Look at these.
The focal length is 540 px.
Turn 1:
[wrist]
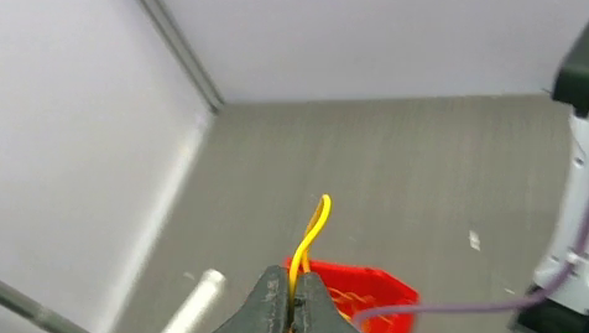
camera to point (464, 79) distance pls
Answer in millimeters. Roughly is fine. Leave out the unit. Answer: 924
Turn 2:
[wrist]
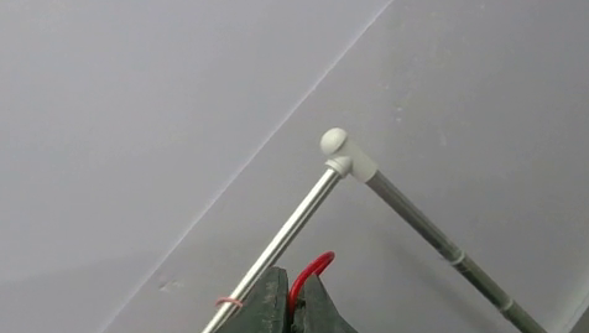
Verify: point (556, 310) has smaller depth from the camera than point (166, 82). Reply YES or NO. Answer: NO
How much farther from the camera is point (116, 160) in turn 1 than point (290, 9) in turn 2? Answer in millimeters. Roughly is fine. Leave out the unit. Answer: 189
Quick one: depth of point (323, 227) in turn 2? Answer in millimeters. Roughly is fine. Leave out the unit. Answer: 757
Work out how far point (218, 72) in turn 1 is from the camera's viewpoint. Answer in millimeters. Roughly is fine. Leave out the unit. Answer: 1091
